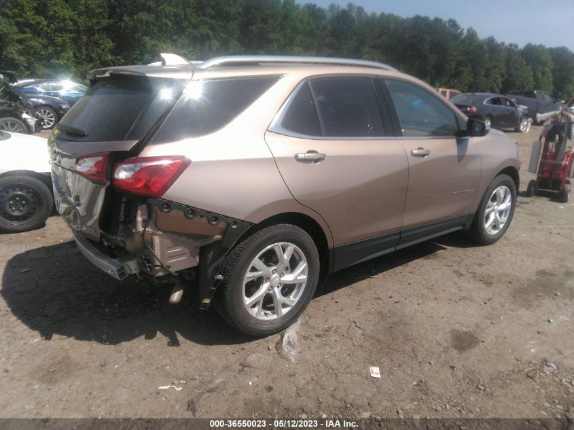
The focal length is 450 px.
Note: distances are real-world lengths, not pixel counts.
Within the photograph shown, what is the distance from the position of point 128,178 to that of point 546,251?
4512 millimetres

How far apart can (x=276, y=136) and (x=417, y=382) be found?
1.81 m

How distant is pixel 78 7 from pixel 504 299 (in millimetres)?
41475

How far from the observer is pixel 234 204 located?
2.79 meters

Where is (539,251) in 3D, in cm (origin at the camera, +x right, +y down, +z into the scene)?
(278, 40, 499)

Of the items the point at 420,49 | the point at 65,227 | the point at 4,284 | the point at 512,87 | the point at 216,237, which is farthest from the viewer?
the point at 512,87

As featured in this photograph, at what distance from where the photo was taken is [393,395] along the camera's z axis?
106 inches

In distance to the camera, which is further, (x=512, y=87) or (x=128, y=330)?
(x=512, y=87)

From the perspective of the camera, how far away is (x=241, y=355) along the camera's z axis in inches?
121

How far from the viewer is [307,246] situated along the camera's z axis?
326 cm

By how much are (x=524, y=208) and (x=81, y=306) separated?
6.19 meters

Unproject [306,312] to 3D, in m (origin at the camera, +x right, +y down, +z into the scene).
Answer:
(0.15, 0.78, 3.62)

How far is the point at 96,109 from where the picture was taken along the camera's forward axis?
122 inches

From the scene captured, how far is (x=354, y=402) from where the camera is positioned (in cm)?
265

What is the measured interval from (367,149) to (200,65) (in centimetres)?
139

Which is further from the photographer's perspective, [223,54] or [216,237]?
[223,54]

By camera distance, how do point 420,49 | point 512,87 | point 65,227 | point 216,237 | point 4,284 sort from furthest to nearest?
point 512,87 > point 420,49 > point 65,227 > point 4,284 > point 216,237

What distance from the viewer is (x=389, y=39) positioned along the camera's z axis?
47469 mm

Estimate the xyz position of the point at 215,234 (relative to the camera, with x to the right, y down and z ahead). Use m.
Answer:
(-0.44, 0.12, 2.79)

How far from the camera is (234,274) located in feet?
9.52

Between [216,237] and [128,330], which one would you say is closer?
[216,237]

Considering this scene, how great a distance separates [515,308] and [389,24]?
5128cm

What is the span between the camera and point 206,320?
3.47 meters
